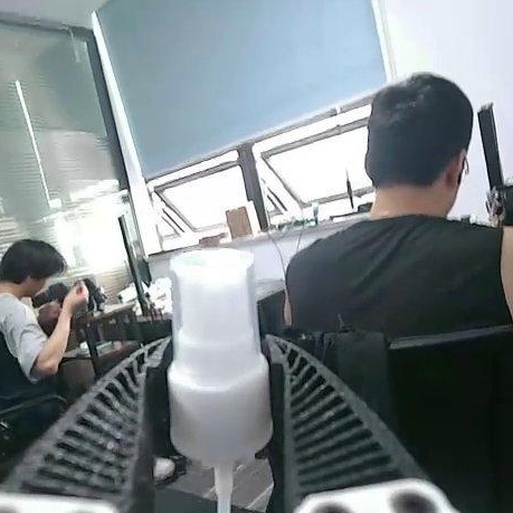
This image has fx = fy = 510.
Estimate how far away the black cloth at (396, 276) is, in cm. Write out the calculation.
Real size ≈ 32.3 cm
Endpoints: (287, 288), (500, 266)
Apparent size = √((500 - 287)² + (288 - 266)²) = 214 px
Distance from the camera = focal length · real size / apparent size = 510 · 32.3 / 214 = 77.0 cm
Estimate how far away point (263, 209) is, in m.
2.996
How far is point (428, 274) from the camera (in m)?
0.720
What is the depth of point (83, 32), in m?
3.623
